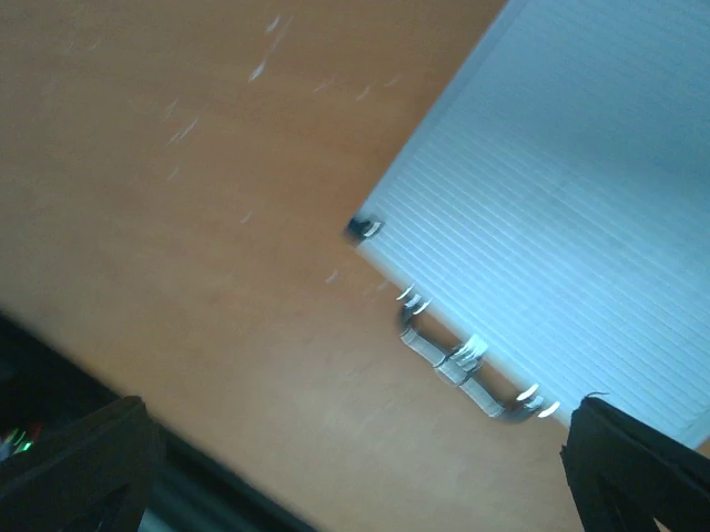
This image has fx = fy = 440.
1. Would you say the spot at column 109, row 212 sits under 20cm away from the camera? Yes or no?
no
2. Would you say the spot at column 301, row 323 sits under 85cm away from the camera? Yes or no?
yes
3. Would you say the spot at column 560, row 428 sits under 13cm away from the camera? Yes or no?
no
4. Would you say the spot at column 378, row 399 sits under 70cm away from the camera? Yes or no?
yes
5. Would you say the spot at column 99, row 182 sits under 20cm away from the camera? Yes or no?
no
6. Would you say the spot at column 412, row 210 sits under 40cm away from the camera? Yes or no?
yes
